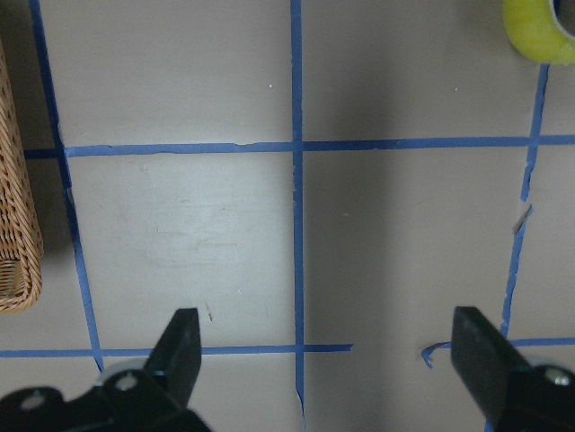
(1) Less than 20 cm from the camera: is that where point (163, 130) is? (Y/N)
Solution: N
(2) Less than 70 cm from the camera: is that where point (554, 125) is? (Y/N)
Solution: Y
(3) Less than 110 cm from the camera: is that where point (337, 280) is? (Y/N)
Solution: Y
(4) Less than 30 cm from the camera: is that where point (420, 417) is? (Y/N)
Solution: N
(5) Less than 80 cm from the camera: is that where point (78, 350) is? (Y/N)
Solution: Y
